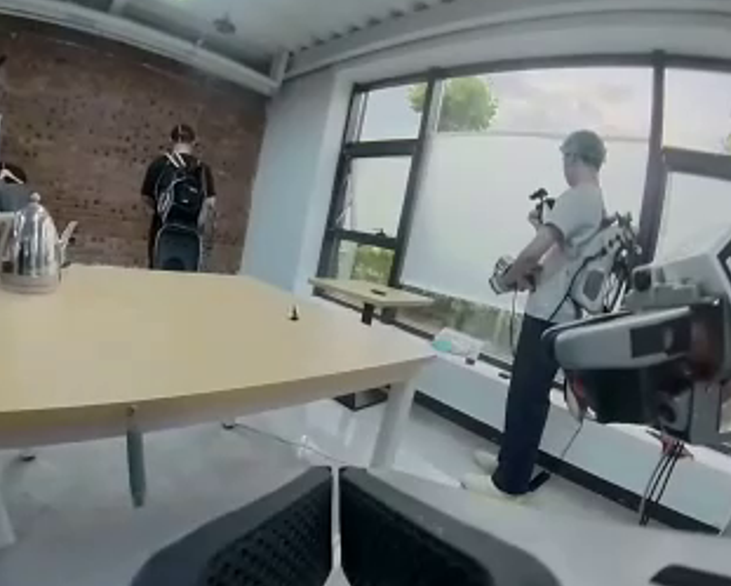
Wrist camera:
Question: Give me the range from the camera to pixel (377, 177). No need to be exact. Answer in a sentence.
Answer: Pixel (377, 177) sits about 3.0m away.

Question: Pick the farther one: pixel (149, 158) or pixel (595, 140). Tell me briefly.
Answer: Looks like pixel (149, 158).

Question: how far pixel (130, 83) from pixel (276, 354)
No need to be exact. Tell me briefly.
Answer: ~3.3m

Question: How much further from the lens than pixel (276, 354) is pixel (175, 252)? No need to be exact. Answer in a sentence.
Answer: Pixel (175, 252) sits 1.6m further back.

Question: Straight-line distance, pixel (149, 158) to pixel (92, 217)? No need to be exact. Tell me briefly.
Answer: 0.7m or so.

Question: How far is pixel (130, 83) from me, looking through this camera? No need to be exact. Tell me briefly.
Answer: 2.5m or so.

